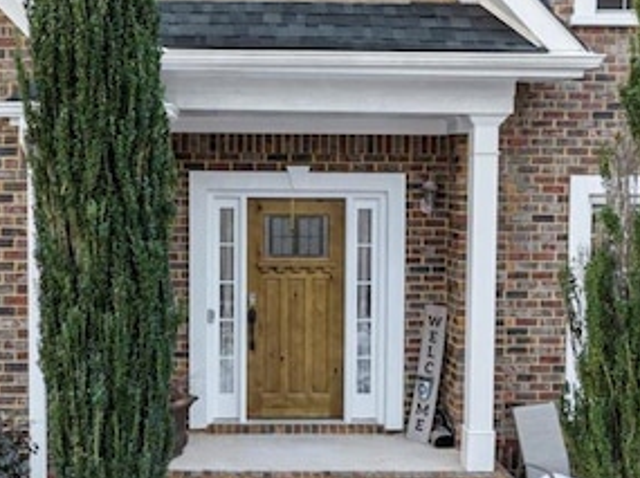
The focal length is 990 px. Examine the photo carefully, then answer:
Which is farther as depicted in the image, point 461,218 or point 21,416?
point 461,218

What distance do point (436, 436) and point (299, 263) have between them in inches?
76.6

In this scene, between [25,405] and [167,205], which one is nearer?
[167,205]

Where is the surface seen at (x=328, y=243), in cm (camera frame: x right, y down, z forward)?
(7, 4, 909)

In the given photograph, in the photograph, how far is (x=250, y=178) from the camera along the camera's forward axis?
8855 millimetres

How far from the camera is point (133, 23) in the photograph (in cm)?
521

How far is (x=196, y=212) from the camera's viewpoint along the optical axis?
28.9ft

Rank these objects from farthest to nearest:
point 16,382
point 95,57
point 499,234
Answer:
1. point 499,234
2. point 16,382
3. point 95,57

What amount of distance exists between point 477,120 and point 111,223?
3.38 m

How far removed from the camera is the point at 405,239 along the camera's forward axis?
29.6 feet

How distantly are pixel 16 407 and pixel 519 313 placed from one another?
4163mm

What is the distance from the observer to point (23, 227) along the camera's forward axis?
6391 millimetres

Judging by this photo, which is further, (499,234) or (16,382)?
(499,234)

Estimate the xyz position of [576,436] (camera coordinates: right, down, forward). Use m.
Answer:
(1.53, 1.19, 6.11)

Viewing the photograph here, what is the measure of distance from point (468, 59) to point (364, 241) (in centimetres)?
239

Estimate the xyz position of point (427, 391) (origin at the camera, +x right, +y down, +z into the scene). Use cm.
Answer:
(94, 134, 883)

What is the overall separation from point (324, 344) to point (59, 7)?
15.9 feet

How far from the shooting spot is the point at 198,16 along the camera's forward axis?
754cm

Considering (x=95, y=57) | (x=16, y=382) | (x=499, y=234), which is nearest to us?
(x=95, y=57)

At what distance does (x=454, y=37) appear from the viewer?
744 centimetres

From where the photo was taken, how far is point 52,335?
17.2 feet

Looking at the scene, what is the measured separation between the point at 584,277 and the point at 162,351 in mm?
2499

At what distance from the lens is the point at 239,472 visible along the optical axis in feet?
25.3
